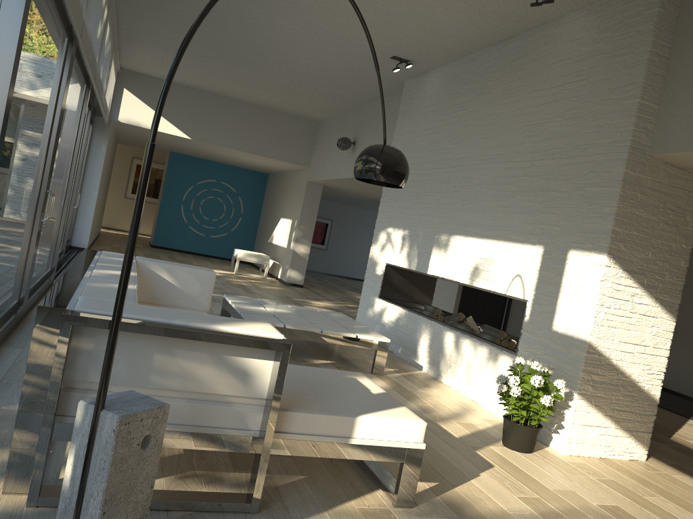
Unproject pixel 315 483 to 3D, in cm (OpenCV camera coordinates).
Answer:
(-14, 100, 258)

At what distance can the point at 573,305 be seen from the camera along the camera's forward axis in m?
3.91

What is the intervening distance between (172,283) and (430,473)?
2.11m

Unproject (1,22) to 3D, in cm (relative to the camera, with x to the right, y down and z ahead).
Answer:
(-147, -98, 256)

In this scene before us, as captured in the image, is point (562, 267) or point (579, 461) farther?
point (562, 267)

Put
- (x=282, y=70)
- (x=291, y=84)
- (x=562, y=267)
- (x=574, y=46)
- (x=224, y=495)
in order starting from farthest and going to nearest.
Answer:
(x=291, y=84) → (x=282, y=70) → (x=574, y=46) → (x=562, y=267) → (x=224, y=495)

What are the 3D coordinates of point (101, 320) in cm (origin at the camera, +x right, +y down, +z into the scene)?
(-80, 23, 196)

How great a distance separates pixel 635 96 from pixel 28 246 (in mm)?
4217

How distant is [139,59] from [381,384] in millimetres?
6652

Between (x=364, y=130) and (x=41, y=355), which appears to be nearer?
(x=41, y=355)

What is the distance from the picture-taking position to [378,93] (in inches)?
316

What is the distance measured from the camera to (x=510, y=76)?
5.09 metres

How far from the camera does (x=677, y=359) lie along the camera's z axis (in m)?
7.22

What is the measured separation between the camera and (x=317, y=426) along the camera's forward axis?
2.35 meters

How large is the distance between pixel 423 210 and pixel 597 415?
284 cm

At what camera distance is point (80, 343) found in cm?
203

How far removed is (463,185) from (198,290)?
2640 millimetres

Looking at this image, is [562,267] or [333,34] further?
[333,34]

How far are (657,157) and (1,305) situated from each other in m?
4.20

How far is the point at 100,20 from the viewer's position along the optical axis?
554 cm

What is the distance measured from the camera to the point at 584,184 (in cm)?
402

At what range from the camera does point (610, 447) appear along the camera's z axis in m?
3.89

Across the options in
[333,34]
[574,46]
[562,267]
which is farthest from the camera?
[333,34]
